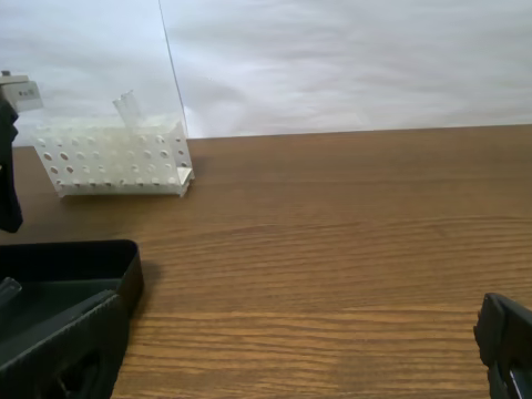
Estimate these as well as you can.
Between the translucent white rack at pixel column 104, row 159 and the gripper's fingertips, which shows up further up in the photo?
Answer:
The translucent white rack at pixel column 104, row 159.
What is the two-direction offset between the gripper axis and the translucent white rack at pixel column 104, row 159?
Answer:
Left: 254 millimetres, down: 94 millimetres.
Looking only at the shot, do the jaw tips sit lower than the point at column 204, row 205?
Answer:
Yep.
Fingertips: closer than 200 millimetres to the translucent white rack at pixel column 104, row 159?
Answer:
Nope.
